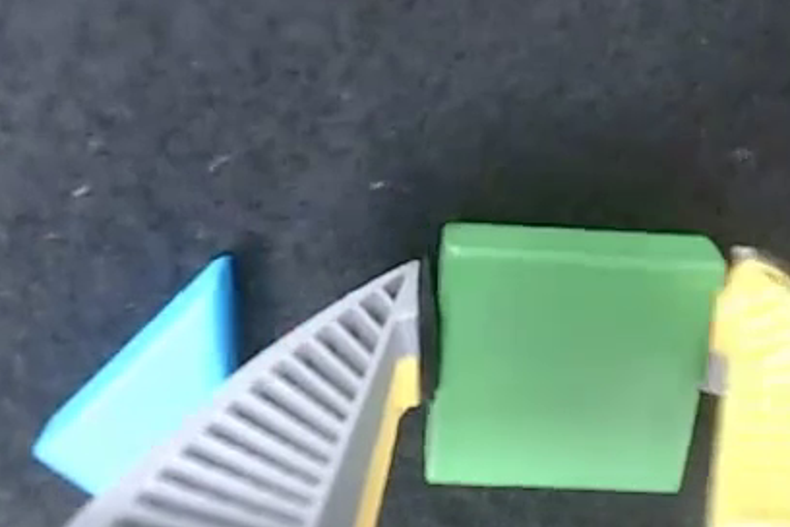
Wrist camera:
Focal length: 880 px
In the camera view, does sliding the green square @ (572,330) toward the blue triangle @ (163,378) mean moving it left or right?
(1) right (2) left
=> 2
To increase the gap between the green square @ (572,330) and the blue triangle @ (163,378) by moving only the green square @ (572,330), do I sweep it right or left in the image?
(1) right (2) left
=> 1
